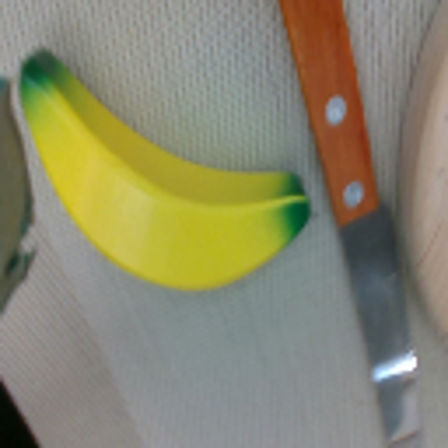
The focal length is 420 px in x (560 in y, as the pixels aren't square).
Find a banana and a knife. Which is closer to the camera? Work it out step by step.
Banana: pixel (162, 197), depth: about 12.1 cm
Knife: pixel (344, 183), depth: about 14.1 cm
Compare the depths: 12.1 < 14.1
Answer: banana
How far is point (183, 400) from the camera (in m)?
0.174
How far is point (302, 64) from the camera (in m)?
0.131
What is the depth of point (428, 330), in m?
0.163
